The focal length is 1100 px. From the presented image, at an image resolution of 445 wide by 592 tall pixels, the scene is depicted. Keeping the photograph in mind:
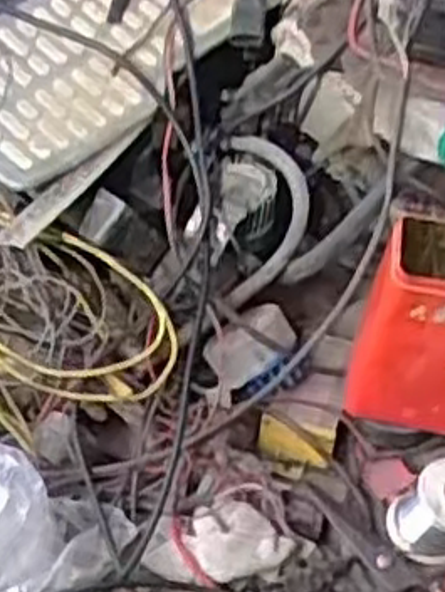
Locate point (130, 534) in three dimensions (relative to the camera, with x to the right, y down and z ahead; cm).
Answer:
(-6.1, 15.9, 72.7)

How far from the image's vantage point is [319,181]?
1.00 m

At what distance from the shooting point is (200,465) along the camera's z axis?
785 mm

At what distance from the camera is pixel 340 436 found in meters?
0.84

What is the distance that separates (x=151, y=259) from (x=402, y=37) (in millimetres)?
237

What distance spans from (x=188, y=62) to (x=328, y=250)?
0.574 ft

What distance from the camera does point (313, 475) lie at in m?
0.82

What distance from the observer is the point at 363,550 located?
75.7cm

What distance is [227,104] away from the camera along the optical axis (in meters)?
0.92

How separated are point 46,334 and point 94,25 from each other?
240 millimetres

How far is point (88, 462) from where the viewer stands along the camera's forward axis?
0.76 m

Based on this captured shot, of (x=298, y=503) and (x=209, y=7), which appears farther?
(x=209, y=7)

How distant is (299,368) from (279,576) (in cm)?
18.4

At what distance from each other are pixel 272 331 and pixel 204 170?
13.9 centimetres

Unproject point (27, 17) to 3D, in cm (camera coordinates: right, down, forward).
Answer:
(-14.4, -20.3, 82.8)

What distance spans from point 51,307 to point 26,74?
0.557 ft

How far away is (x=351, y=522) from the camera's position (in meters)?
0.78

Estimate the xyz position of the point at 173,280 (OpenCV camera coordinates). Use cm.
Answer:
(-3.7, -1.1, 83.7)

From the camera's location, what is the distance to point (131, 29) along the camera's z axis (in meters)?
0.86
